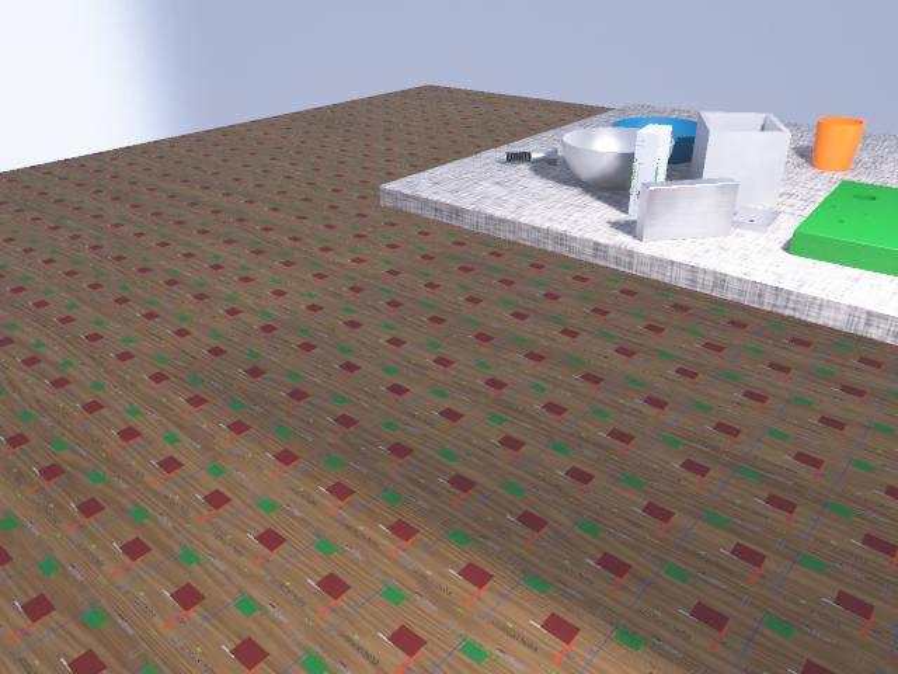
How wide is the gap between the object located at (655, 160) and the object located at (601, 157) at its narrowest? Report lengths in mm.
24

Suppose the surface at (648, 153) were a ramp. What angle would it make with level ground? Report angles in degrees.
89

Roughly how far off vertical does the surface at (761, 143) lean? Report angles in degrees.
0

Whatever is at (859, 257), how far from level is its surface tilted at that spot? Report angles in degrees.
90

